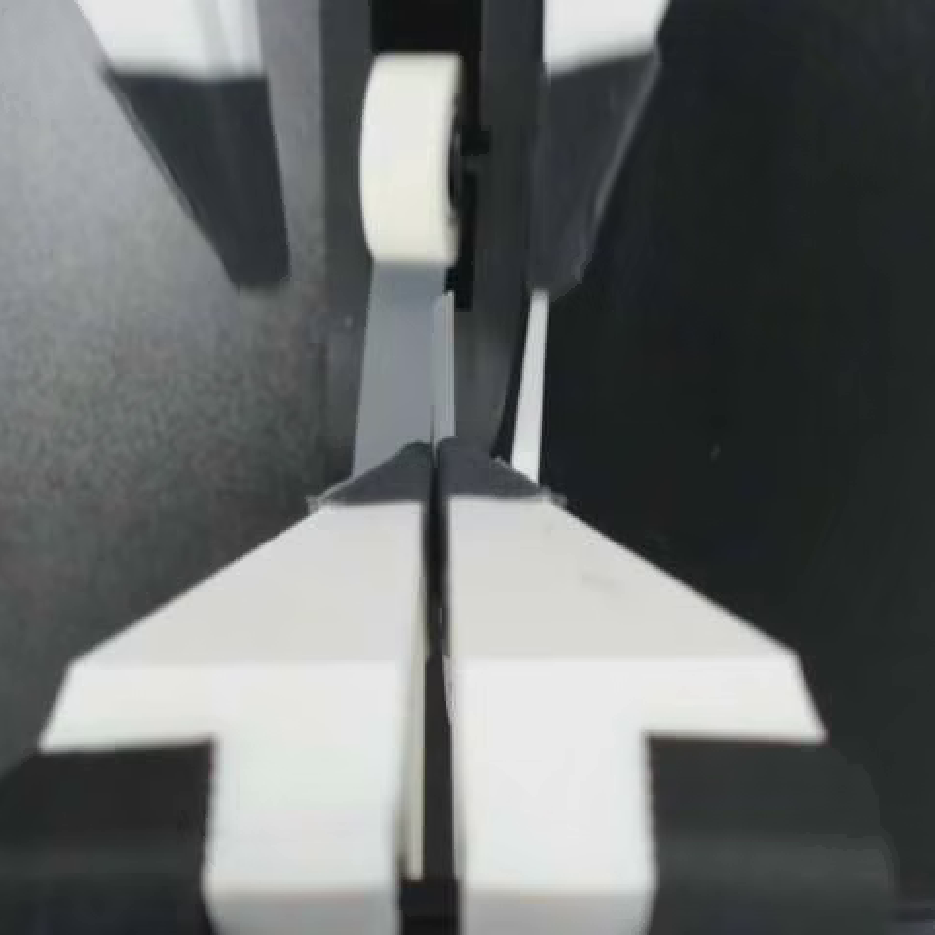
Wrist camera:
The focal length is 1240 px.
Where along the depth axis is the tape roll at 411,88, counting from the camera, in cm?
28.9 cm
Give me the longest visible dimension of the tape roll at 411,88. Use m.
0.049 m
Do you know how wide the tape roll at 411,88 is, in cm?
2.1 cm
